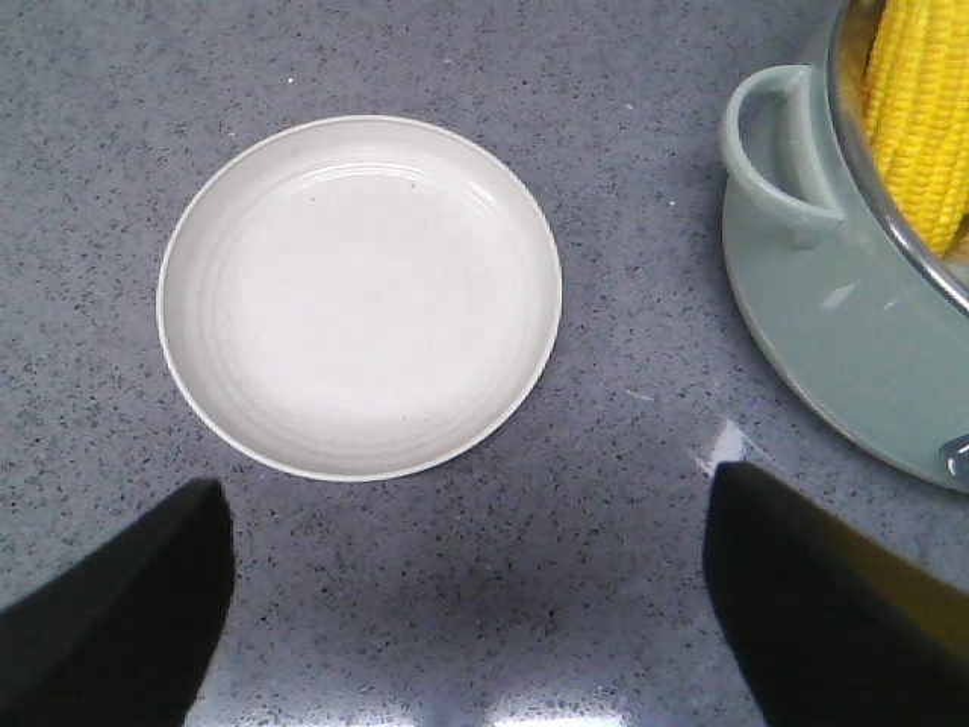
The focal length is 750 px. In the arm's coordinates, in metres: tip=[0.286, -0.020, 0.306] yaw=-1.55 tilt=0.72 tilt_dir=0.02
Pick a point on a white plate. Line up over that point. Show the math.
White plate: pixel (361, 280)
Spot straight below the gripper: (453, 574)
Gap right in the image ≈ -0.048 m
Gap up in the image ≈ 0.143 m
Image right, in the arm's axes = (cos(yaw), sin(yaw)) = (cos(-1.55), sin(-1.55)) = (0.021, -1.000)
Image up, in the arm's axes = (-sin(yaw), cos(yaw)) = (1.000, 0.021)
Move = gap right · image right + gap up · image up = -0.048 · (0.021, -1.000) + 0.143 · (1.000, 0.021) = (0.142, 0.051) m
Target = tip + move = (0.286, -0.020) + (0.142, 0.051) = (0.428, 0.031) m
Length of the move = √(0.142² + 0.051²) = 0.151 m
Lined up already (within 0.02 m)? 0.151 ≥ 0.02, so no
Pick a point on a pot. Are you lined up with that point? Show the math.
Pot: pixel (856, 314)
Spot straight below the gripper: (453, 574)
Gap right in the image ≈ 0.154 m
Gap up in the image ≈ 0.093 m
Image right, in the arm's axes = (cos(yaw), sin(yaw)) = (cos(-1.55), sin(-1.55)) = (0.021, -1.000)
Image up, in the arm's axes = (-sin(yaw), cos(yaw)) = (1.000, 0.021)
Move = gap right · image right + gap up · image up = 0.154 · (0.021, -1.000) + 0.093 · (1.000, 0.021) = (0.096, -0.152) m
Target = tip + move = (0.286, -0.020) + (0.096, -0.152) = (0.382, -0.172) m
Length of the move = √(0.096² + (-0.152)²) = 0.180 m
Lined up (within 0.02 m)? 0.180 ≥ 0.02, so no
